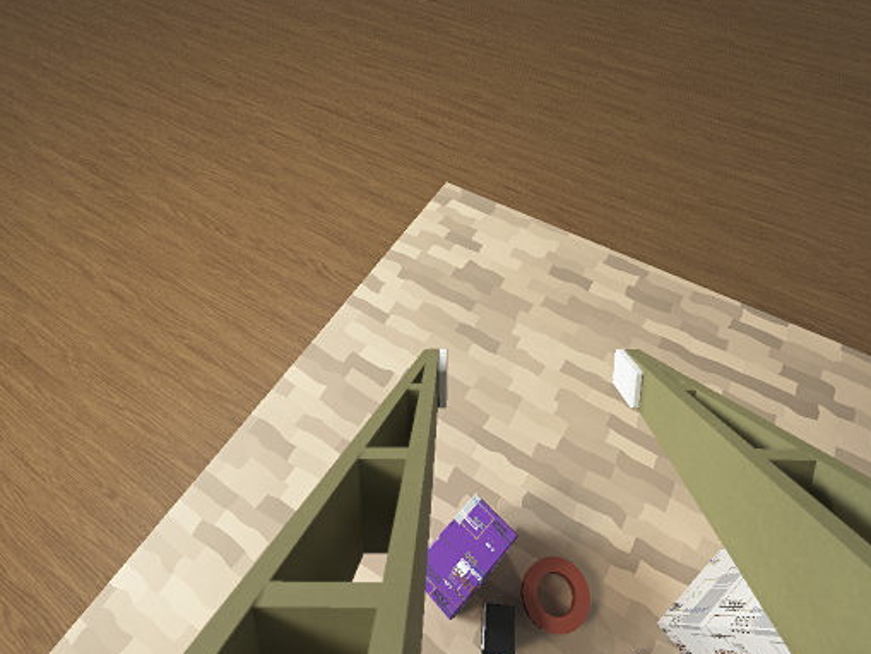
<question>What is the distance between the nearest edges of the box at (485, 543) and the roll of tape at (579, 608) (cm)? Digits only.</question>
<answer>2.2</answer>
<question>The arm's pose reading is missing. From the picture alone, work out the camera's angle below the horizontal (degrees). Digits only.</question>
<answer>61</answer>
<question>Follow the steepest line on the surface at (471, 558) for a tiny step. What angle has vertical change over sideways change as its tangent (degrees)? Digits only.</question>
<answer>0</answer>
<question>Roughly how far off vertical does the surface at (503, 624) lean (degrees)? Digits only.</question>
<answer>90</answer>
